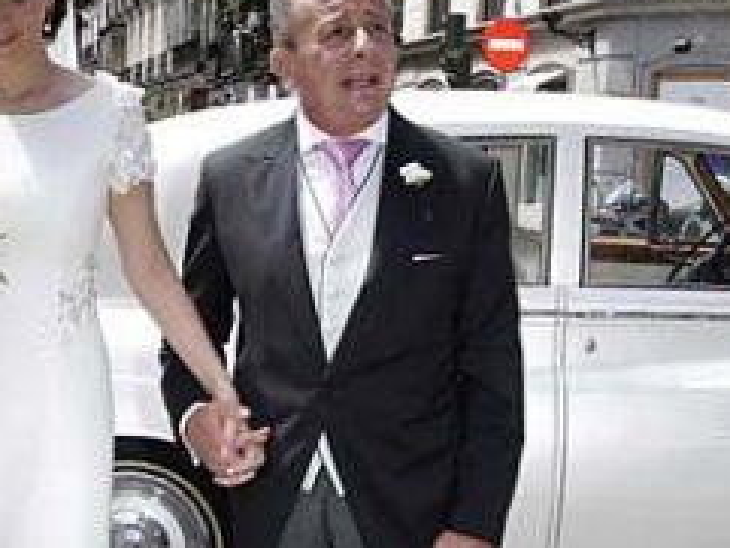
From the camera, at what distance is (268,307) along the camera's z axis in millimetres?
2829

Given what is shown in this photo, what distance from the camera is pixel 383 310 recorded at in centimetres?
275

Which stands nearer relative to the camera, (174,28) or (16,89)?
(16,89)

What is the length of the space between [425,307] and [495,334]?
148mm

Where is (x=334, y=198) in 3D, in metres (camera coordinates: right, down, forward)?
(-0.06, -0.15, 2.86)

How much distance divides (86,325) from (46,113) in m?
0.45

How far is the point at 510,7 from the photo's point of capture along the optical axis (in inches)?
1178

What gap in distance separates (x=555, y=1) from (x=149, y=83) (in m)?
50.7

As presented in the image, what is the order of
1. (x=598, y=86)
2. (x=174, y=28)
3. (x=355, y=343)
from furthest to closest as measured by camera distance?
(x=174, y=28), (x=598, y=86), (x=355, y=343)

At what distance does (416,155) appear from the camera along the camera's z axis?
283 centimetres

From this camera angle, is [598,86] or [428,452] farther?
[598,86]

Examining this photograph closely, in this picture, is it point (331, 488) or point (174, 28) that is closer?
point (331, 488)

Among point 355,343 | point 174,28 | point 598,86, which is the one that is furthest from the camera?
point 174,28

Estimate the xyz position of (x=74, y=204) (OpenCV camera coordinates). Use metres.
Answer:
(-0.59, -0.15, 2.96)

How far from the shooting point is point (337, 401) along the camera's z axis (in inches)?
109

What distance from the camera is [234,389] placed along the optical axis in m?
2.91

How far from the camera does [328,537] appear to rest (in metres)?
2.83

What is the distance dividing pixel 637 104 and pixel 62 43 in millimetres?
2298

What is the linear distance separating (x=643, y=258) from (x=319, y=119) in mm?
2102

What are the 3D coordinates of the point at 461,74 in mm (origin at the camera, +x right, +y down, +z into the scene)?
(1264, -2688, 20447)

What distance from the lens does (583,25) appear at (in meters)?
26.7

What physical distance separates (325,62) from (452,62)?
1725 centimetres

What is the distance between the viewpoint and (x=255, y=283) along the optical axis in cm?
285
